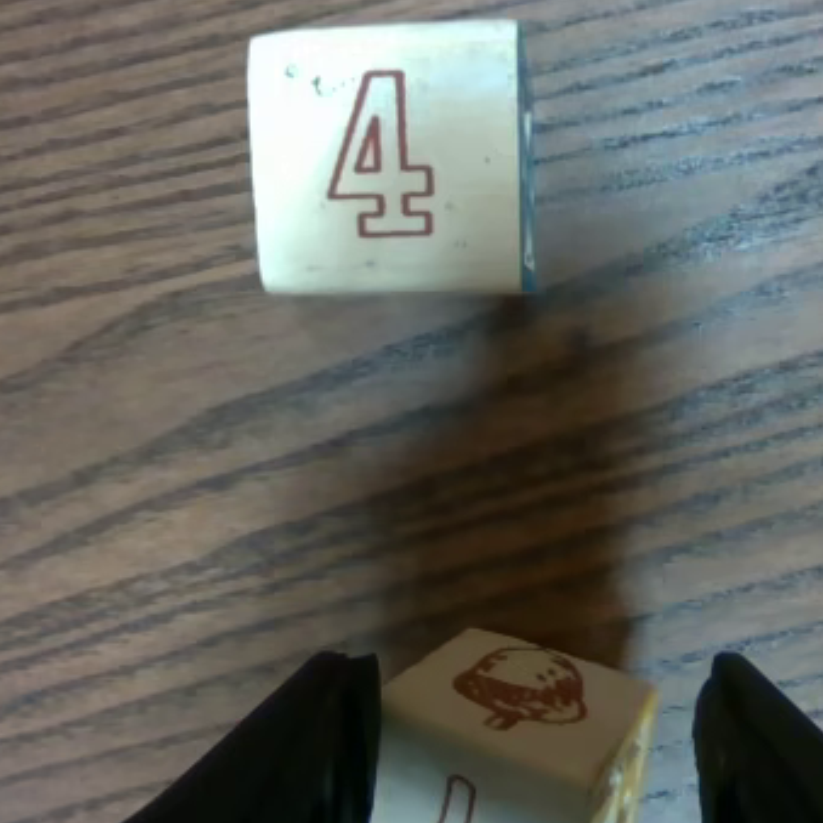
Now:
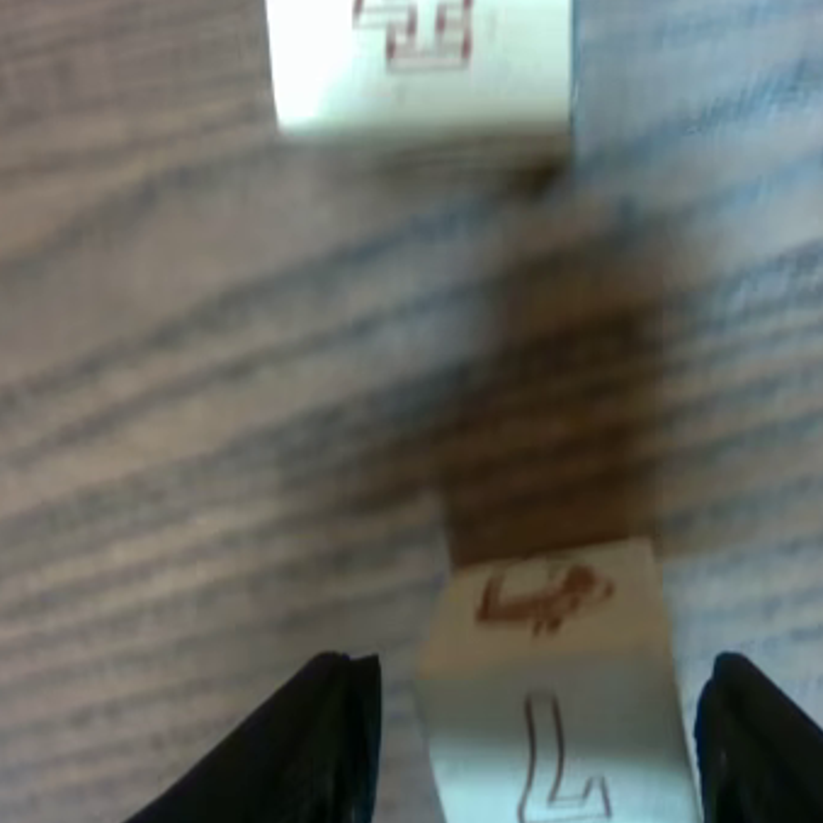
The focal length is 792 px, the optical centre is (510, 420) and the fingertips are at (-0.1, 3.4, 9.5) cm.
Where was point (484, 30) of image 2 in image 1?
[443, 207]
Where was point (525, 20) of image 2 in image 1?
[479, 203]
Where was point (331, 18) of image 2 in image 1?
[309, 194]
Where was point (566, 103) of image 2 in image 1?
[517, 267]
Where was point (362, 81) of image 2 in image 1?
[336, 245]
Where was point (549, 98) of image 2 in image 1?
[501, 266]
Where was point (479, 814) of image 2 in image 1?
out of view
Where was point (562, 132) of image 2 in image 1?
[513, 289]
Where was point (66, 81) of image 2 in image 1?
[70, 222]
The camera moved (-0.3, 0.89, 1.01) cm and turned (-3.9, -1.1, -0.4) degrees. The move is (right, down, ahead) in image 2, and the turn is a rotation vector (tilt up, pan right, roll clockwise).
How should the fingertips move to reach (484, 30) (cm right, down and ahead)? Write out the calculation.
In image 1: (443, 207)
Lens distortion: small
Without the rotation = (443, 207) rotated by (3.9, 1.1, 0.4) degrees = (459, 148)
Disparity in y = 148 − 30 = 118 px
Pixels from centre = 148 − 420 = -272 px
Depth = (focal length × move down − pixels from centre × move ahead) / disparity = (792 × 0.89 − (-272) × 1.01) / 118 = (704.88 − (-274.72)) / 118 = 979.6 / 118 = 8.3 cm
Right of the camera = (x − centre x) × depth / focal length = (484 − 510) × 8.3 / 792 = -0.3 cm
Down from the camera = (y − centre y) × depth / focal length = (30 − 420) × 8.3 / 792 = -4.1 cm
From the fingertips = (right, down, depth) − fingertips = (-0.3, -4.1, 8.3) − (-0.1, 3.4, 9.5) = (-0.2, -7.5, -1.2) cm
Between the fingers? no
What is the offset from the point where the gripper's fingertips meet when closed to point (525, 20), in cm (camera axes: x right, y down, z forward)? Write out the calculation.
In image 1: (479, 203)
Lens distortion: small
Without the rotation = (479, 203) rotated by (3.9, 1.1, 0.4) degrees = (495, 144)
Disparity in y = 144 − 20 = 124 px
Pixels from centre = 144 − 420 = -276 px
Depth = (focal length × move down − pixels from centre × move ahead) / disparity = (792 × 0.89 − (-276) × 1.01) / 124 = (704.88 − (-278.76)) / 124 = 983.64 / 124 = 7.9 cm
Right of the camera = (x − centre x) × depth / focal length = (525 − 510) × 7.9 / 792 = 0.1 cm
Down from the camera = (y − centre y) × depth / focal length = (20 − 420) × 7.9 / 792 = -4.0 cm
From the fingertips = (right, down, depth) − fingertips = (0.1, -4.0, 7.9) − (-0.1, 3.4, 9.5) = (0.2, -7.4, -1.6) cm
Between the fingers? no
